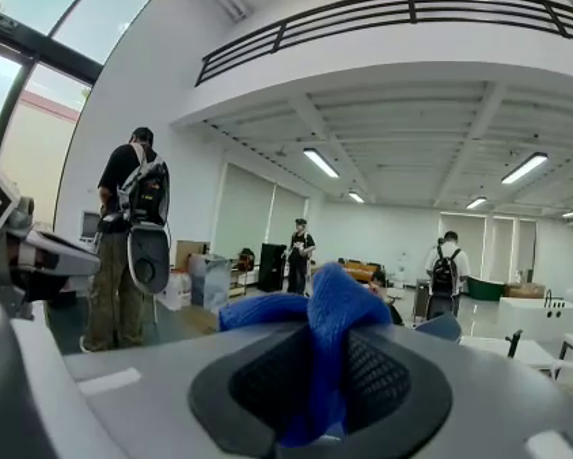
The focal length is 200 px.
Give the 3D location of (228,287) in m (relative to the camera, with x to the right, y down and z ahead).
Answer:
(-0.963, 0.948, 3.380)

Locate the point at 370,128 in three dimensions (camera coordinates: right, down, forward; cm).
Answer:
(105.1, -132.5, 232.7)

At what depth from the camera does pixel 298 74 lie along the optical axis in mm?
1449

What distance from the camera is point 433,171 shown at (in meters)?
3.112

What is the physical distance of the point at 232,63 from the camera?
2282 mm

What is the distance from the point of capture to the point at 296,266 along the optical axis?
13.172ft

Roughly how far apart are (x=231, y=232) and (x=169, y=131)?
7.075 feet

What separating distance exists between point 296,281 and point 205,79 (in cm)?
379.7

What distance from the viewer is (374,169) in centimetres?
372.3

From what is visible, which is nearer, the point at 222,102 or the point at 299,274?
the point at 222,102

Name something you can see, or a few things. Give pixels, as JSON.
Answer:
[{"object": "cloth", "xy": [319, 321]}]

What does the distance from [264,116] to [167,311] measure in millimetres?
2758

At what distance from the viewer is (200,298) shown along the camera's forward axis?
300.4 centimetres

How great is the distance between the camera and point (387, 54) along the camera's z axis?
1036 mm

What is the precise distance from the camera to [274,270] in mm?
4574

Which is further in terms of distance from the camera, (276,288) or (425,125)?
(276,288)

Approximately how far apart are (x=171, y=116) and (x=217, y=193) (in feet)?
4.786

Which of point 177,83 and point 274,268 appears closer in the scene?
point 177,83
